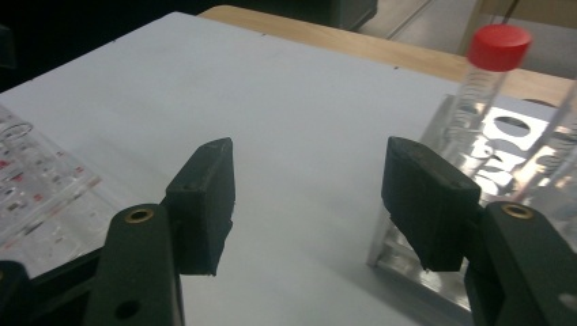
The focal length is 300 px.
[request] What's nearer the camera in this picture, point column 430, row 93 or point column 170, row 65?
[reply] Point column 430, row 93
[request] What's nearer the camera in this picture, point column 174, row 59 or point column 249, row 169?
[reply] Point column 249, row 169
[request] What's nearer the camera in this picture, point column 143, row 55 or point column 540, row 95?
[reply] Point column 540, row 95
